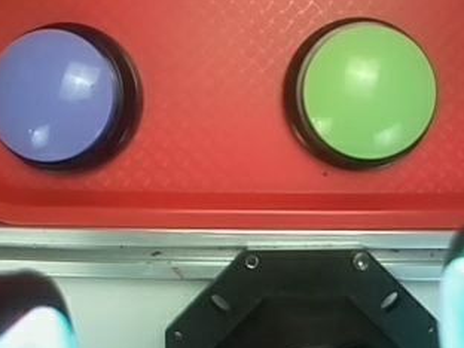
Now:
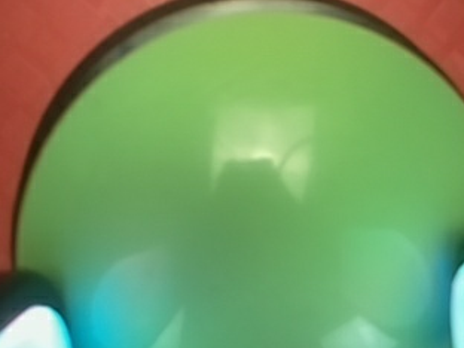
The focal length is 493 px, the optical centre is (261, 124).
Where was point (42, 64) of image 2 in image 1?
[285, 41]
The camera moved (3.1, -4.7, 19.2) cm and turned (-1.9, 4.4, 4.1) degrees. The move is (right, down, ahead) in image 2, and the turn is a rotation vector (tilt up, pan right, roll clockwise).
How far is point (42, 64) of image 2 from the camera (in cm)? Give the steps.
Same point in image 1: (285, 41)
Lens distortion: small
Corrected for the turn = (285, 41) rotated by (1.9, -4.4, -4.1) degrees = (241, 24)
Parallax in x = 241 - 42 = 199 px
Pixels from centre = 241 - 261 = -20 px
Depth = (focal length × move right - pixels from centre × move ahead) / parallax = (493 × 3.1 - (-20) × 19.2) / 199 = (1528.3 - (-384)) / 199 = 1912.3 / 199 = 9.6 cm
